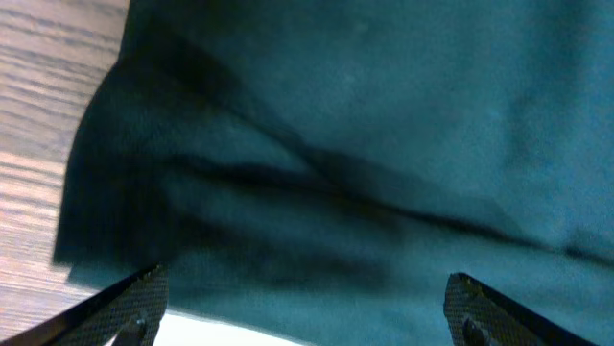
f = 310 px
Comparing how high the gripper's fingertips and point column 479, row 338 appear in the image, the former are higher.
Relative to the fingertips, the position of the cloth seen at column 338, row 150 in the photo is higher.
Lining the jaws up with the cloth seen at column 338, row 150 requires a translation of 1.3cm to the right and 2.5cm up.
